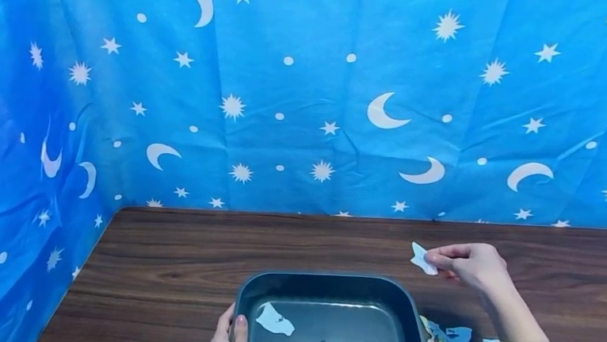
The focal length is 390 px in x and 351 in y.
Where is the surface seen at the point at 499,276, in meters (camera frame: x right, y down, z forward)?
(0.212, 0.126, 0.467)

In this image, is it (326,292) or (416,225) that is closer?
(326,292)

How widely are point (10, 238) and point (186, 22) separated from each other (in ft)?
1.25

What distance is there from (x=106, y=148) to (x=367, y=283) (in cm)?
50.2

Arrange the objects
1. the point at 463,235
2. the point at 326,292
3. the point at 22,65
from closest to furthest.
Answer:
the point at 22,65
the point at 326,292
the point at 463,235

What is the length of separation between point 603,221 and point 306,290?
1.726 ft

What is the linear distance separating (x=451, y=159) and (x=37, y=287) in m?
0.65

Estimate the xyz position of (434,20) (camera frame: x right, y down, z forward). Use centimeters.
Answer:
(16.9, -21.8, 51.4)

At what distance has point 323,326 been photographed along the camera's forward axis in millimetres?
596

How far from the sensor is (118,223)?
75.8 cm

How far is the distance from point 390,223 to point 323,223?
12.6 centimetres

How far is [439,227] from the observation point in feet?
2.49

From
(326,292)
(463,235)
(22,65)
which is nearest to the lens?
(22,65)

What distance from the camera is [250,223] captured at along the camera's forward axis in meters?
0.76

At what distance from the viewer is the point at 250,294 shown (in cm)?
57.7

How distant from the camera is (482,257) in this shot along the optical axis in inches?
19.53

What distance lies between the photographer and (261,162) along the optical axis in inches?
27.42

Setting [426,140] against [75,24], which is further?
[426,140]

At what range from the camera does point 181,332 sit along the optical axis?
58.6cm

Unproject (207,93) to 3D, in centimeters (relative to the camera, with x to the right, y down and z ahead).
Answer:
(-15.3, -13.8, 60.0)

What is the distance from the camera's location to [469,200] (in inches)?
28.55

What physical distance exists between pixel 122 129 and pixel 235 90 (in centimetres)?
23.1
